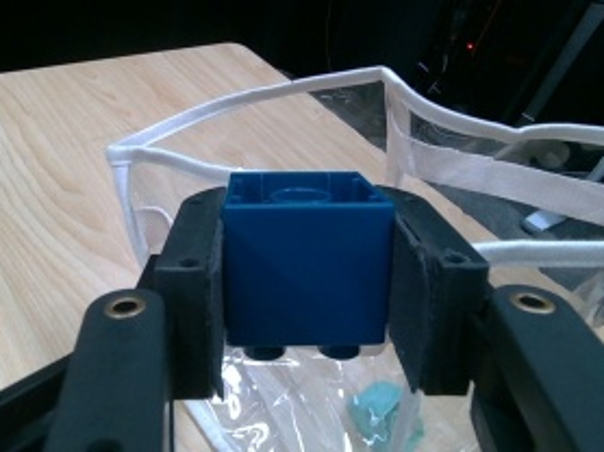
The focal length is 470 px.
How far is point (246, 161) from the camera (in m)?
0.502
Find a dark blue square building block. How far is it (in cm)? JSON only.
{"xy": [309, 220], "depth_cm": 8.8}
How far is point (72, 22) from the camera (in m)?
1.354
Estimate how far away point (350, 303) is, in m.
0.091
